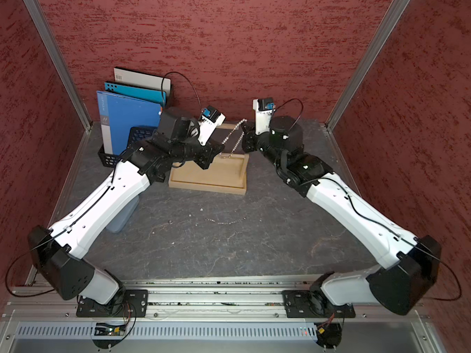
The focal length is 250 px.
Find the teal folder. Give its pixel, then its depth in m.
(147, 95), 0.948 m
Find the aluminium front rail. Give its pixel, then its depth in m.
(233, 318), 0.747 m
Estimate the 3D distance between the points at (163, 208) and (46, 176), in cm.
44.4
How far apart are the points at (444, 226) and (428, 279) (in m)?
0.369
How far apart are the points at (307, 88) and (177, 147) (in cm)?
80.5
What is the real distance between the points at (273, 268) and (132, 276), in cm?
45.2
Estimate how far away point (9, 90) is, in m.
0.754
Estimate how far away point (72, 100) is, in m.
1.124
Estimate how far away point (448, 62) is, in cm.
68.7
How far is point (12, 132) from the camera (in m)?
0.768
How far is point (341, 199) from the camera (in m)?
0.484
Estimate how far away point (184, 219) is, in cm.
92.6
